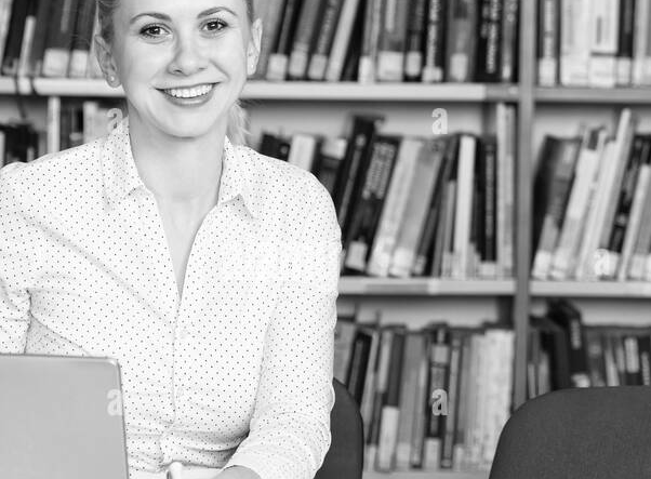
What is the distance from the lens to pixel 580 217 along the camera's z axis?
3124 mm

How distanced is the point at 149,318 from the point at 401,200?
52.9 inches

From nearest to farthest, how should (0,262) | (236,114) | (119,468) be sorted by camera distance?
(119,468)
(0,262)
(236,114)

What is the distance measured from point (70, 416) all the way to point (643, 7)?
2.18m

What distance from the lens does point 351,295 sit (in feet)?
10.4

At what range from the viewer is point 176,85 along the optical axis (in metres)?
1.84

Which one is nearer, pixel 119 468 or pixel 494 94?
pixel 119 468

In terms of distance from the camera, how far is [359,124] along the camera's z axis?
10.2 ft

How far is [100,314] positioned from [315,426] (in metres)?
0.30

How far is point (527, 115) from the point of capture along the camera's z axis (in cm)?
310

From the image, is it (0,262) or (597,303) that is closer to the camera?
(0,262)

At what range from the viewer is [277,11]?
10.1ft

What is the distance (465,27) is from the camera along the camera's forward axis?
3080 mm

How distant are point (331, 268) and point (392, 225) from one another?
1.21m

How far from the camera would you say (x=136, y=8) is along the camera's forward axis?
6.11ft

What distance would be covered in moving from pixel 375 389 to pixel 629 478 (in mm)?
1296

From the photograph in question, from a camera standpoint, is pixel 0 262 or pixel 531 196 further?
pixel 531 196

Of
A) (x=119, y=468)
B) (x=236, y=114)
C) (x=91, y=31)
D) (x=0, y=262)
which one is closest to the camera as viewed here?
(x=119, y=468)

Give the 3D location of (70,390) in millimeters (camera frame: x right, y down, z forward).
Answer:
(-190, 113, 1143)

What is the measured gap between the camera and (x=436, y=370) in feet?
10.3

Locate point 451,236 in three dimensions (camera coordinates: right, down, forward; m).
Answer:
(0.25, -0.01, 3.12)

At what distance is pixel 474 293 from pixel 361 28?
57 cm

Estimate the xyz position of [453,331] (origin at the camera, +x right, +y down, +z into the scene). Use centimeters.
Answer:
(26, 19, 320)
